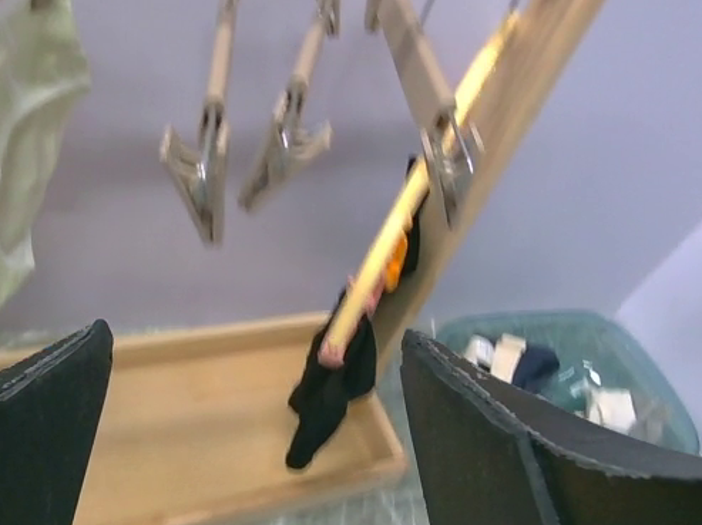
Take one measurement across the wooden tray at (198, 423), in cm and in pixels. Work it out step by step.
Physical size ~ 24.2 cm
Edge pixels: (194, 330), (239, 522)
Size in the image = sqrt((239 - 194)**2 + (522 - 330)**2) = 197 px
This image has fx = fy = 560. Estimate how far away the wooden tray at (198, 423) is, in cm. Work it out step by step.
Distance from the camera = focal length * physical size / size in the image = 560 * 24.2 / 197 = 68.8 cm
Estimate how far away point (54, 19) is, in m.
0.381
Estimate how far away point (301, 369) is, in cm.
76.6
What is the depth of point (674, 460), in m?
0.066
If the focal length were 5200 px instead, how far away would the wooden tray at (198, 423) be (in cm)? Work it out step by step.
Distance from the camera = focal length * physical size / size in the image = 5200 * 24.2 / 197 = 638.8 cm
